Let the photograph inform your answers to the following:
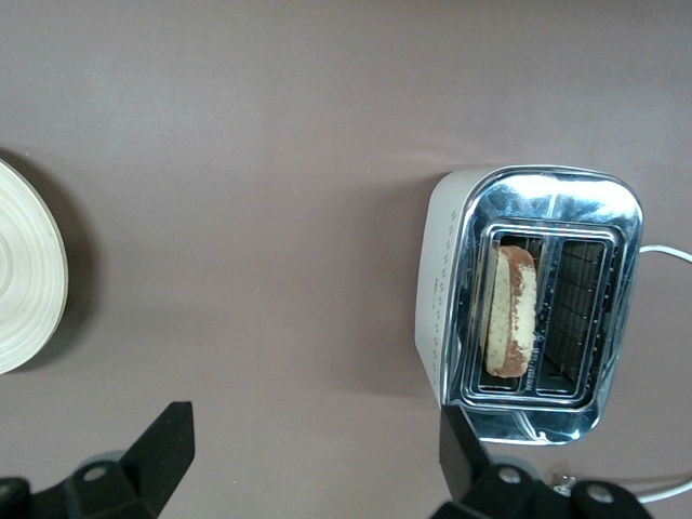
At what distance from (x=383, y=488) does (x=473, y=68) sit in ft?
1.86

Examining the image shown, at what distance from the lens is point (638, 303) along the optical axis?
1.765 feet

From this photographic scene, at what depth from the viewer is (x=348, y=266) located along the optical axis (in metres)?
0.53

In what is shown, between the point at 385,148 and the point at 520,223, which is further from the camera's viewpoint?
the point at 385,148

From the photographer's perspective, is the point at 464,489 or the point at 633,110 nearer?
the point at 464,489

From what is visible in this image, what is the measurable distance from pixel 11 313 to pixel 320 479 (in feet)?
1.48

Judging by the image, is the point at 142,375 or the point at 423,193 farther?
the point at 142,375

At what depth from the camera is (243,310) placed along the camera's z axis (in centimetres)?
54.1

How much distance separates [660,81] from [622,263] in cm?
29.1

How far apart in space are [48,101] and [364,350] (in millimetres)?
490

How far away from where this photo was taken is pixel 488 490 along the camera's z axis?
9.9 cm

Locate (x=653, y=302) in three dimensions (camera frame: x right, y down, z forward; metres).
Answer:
(0.395, 0.053, 0.537)

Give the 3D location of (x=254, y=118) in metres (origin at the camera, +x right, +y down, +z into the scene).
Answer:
(-0.112, -0.169, 0.494)

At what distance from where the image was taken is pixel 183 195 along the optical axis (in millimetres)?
511

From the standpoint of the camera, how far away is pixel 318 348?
21.69 inches

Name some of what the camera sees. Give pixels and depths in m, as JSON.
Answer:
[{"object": "toaster", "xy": [442, 281], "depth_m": 0.383}]

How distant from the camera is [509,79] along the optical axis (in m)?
0.48

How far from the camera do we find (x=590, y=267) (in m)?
0.36
